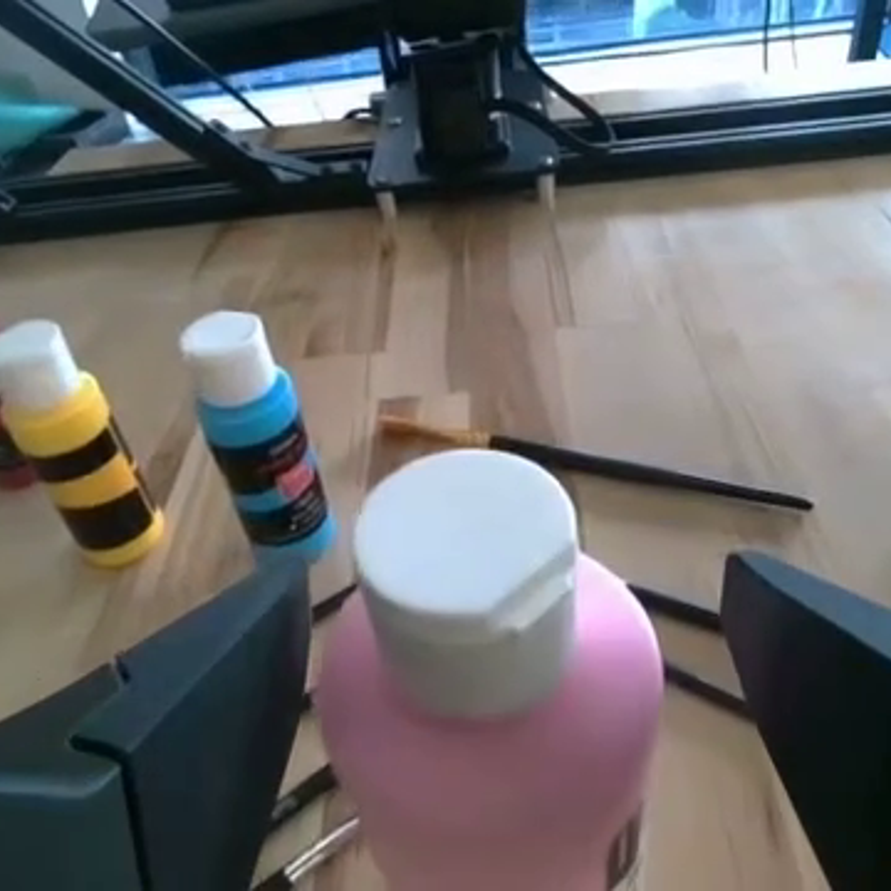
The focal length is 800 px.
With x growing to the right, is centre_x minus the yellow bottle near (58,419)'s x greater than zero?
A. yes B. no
A. yes
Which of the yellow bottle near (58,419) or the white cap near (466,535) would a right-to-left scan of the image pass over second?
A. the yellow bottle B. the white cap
A. the yellow bottle
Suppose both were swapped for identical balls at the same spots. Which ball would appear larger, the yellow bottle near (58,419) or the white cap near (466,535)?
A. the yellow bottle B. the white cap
B. the white cap
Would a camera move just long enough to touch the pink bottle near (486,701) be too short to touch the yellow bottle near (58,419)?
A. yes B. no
A. yes
